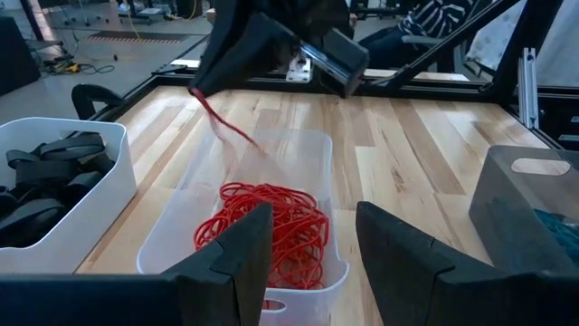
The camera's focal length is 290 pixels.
how far is the white basket at pixel x=55, y=254 away from the gripper tips
A) 140mm
B) 248mm
B

